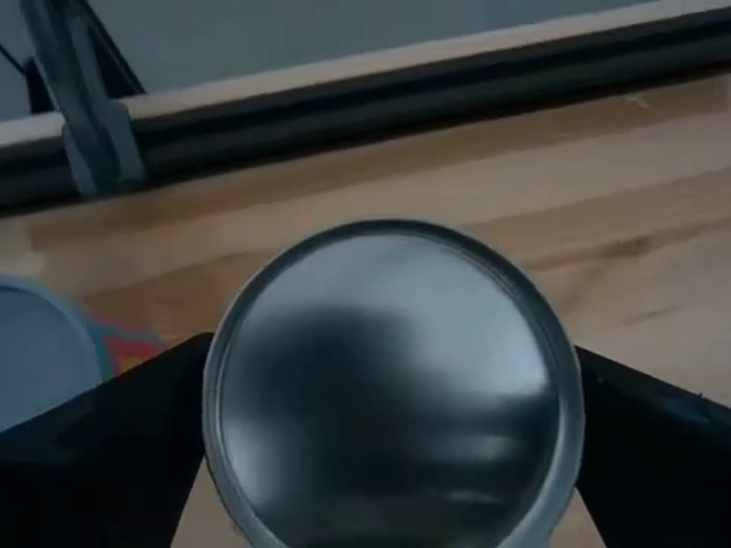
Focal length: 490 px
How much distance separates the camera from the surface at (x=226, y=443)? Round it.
about 7 centimetres
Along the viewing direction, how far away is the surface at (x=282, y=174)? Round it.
about 20 centimetres
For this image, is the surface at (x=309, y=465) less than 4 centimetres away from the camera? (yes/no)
no
